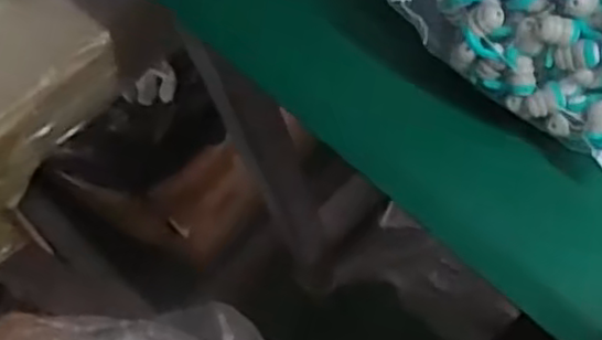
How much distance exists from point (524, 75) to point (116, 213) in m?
0.675

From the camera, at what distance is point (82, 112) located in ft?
1.876

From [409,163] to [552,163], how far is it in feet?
0.227

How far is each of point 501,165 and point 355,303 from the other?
30.87 inches

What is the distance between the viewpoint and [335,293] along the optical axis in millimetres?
1108

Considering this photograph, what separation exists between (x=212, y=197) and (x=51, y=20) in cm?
45.2

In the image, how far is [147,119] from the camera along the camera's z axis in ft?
2.798

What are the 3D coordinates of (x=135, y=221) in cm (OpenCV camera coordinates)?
(-19.3, 5.9, 96.2)

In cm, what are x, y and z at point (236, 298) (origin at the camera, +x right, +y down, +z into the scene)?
(-8.1, 16.8, 106.2)

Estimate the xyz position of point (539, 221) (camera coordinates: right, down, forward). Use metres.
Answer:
(0.113, 0.025, 0.359)

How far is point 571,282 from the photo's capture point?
357 millimetres

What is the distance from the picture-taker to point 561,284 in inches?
14.05

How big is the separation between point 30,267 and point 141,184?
8.67 inches

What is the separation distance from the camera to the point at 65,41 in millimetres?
572

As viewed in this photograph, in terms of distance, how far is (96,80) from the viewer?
56.1 centimetres

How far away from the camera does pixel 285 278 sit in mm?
1077

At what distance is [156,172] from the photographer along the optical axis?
869 millimetres

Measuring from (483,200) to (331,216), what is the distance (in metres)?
0.610
